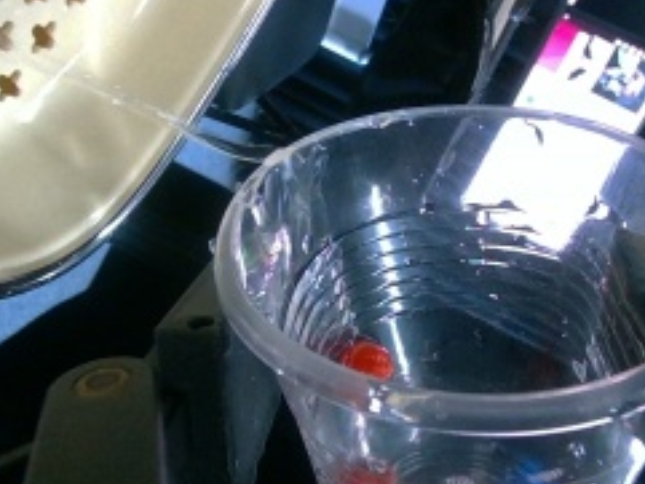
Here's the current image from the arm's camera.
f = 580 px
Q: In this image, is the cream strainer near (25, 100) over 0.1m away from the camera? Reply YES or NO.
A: YES
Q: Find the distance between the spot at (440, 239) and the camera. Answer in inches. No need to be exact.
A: 5in
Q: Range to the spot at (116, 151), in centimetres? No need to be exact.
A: 14cm
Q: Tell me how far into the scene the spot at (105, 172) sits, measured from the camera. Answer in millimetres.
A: 140mm
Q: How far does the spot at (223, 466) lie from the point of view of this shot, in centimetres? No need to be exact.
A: 8cm
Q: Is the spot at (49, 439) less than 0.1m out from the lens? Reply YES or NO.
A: YES
